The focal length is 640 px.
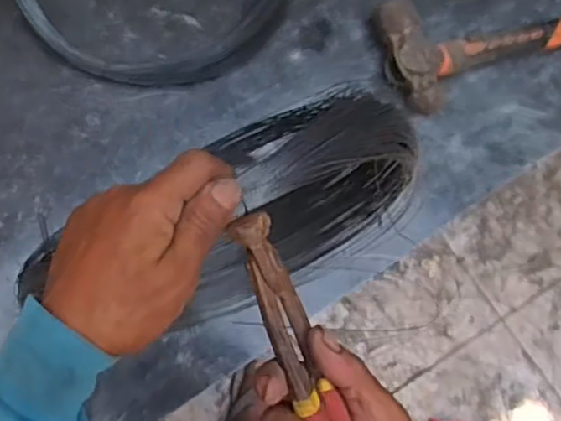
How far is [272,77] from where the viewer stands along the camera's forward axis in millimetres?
655

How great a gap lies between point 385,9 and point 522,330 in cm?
101.4

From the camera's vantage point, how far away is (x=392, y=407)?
37.3 centimetres

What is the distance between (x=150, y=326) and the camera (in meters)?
0.310

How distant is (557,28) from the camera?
0.701 m

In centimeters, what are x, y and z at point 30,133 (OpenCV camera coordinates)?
(-24.8, -7.5, 59.8)

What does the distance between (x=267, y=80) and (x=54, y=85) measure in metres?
0.215

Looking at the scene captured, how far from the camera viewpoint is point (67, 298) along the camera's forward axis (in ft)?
1.008

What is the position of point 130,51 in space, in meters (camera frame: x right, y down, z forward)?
(-0.155, -0.164, 0.636)

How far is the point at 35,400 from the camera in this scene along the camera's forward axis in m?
0.290

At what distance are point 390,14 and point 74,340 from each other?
0.491 meters

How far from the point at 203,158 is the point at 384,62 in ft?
1.283

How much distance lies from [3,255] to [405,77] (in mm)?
419

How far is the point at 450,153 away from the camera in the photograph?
2.220 feet

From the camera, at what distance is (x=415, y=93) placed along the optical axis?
0.659 m

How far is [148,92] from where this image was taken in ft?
2.050

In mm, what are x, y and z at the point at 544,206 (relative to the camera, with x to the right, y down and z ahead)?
(529, -17, 1567)
